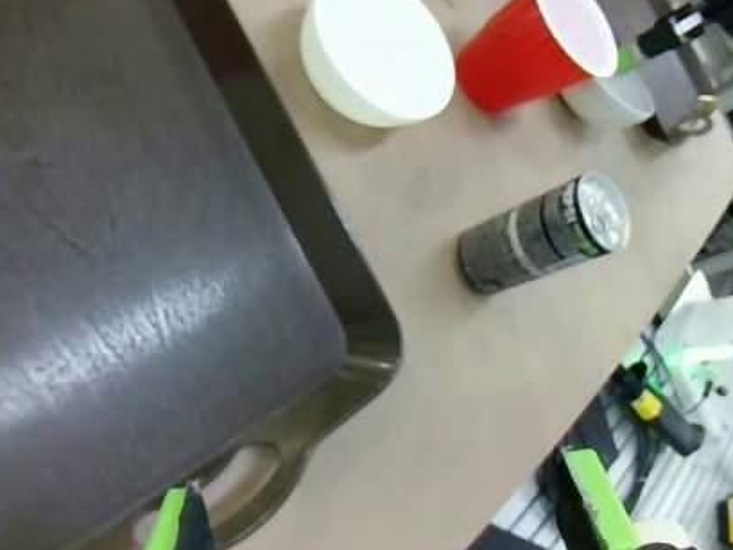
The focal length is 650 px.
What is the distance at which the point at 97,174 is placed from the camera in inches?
12.06

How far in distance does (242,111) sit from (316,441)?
190 mm

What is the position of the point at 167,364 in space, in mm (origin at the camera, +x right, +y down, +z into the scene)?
(-97, 45, 307)

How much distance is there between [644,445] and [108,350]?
72.7 centimetres

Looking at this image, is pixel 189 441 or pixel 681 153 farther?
pixel 681 153

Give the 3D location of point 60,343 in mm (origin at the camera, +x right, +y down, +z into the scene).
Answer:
(-141, 33, 276)

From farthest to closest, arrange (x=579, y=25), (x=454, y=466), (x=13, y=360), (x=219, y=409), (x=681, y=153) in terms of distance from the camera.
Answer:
(x=681, y=153) > (x=579, y=25) > (x=454, y=466) > (x=219, y=409) > (x=13, y=360)

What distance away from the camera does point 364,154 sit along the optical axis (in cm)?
42.8

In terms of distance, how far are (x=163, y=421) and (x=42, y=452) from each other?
0.062 m

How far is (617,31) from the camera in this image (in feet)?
2.488

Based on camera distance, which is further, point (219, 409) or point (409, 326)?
point (409, 326)

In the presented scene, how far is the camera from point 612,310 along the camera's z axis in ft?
1.857

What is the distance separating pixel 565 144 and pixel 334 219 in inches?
12.68

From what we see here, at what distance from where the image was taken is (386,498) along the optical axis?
0.368m

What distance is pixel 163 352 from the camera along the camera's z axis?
12.12 inches

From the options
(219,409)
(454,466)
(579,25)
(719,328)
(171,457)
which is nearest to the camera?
(171,457)

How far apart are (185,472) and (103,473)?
42mm

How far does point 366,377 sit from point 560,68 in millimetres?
263

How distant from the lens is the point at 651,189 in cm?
68.7

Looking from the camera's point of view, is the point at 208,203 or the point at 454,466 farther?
the point at 454,466

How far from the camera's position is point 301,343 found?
35.9 centimetres

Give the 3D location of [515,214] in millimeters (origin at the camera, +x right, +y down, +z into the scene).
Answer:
(97, -39, 414)

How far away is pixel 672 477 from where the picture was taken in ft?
2.727
